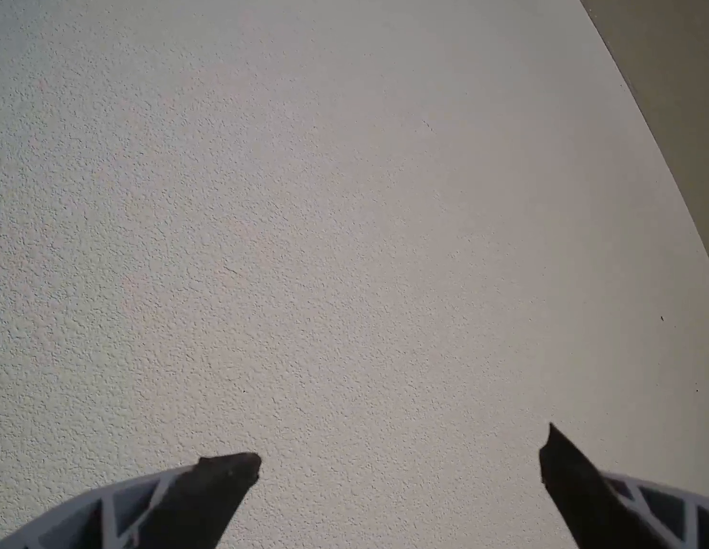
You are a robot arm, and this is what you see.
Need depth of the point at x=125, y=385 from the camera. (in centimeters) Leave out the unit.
30.3
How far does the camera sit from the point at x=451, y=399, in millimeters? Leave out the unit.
475
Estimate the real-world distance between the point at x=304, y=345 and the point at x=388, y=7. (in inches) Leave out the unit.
21.6
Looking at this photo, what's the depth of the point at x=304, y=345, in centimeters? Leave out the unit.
39.5
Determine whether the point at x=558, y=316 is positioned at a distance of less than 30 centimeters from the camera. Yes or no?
no
